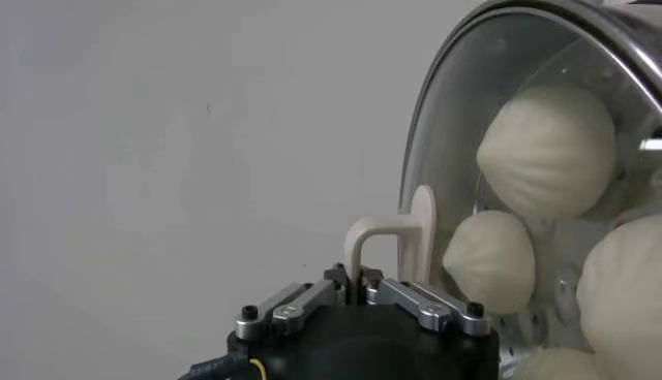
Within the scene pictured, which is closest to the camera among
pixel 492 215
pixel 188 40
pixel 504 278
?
pixel 504 278

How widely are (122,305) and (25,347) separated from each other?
0.170 m

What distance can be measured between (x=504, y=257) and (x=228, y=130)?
381 mm

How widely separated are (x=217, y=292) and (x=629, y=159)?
0.491 m

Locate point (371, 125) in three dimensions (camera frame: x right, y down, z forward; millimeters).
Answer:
(57, -98, 478)

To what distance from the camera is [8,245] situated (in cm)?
50.4

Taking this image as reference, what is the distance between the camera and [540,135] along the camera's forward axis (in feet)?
0.591

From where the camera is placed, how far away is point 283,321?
0.155m

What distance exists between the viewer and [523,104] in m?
0.192

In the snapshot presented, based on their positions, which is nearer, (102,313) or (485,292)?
(485,292)

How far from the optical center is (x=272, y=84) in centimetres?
46.8

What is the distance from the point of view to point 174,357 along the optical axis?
52.1 cm

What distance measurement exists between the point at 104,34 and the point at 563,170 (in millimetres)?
559

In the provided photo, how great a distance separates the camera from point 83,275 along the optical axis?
509 mm

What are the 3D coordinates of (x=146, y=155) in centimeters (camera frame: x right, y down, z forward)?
(-26.4, -5.7, 48.4)

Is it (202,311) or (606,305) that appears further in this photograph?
(202,311)

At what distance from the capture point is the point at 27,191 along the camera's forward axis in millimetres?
493
